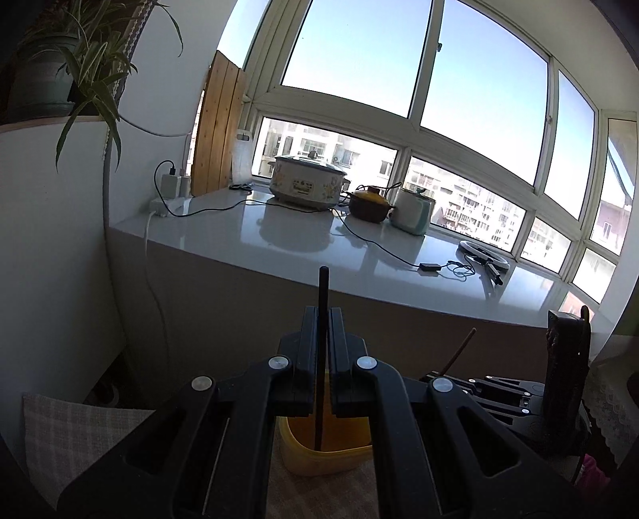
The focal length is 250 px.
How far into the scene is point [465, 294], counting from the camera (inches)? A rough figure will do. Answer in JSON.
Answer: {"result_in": 19}
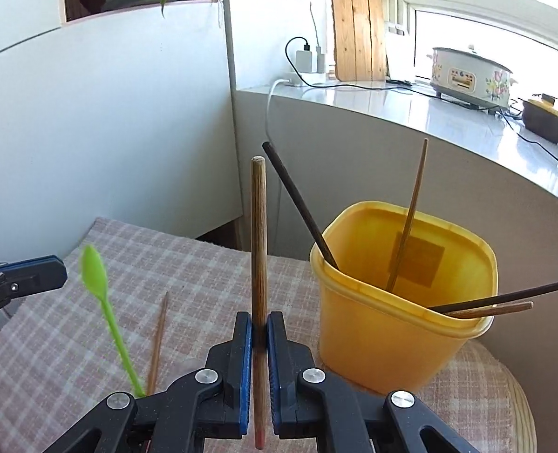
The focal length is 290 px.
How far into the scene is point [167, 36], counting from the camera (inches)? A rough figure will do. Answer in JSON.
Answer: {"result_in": 16}
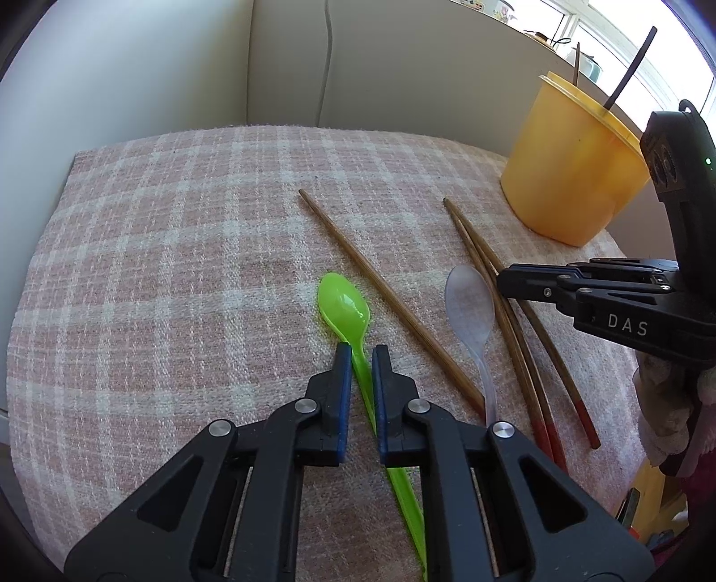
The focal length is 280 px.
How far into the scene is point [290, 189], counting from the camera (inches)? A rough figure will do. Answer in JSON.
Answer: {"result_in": 7}
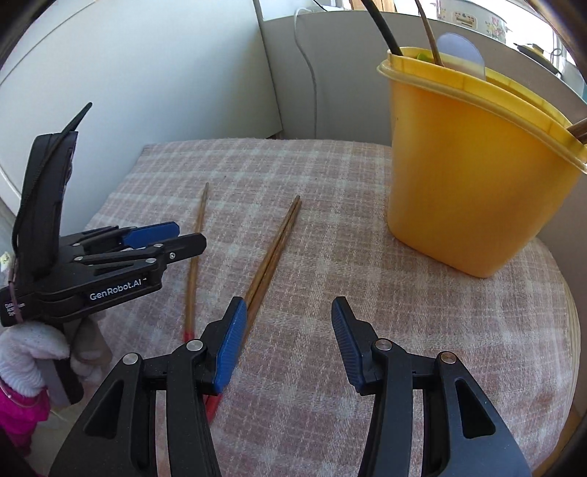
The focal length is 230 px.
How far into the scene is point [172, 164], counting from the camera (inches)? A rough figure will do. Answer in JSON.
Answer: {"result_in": 12}
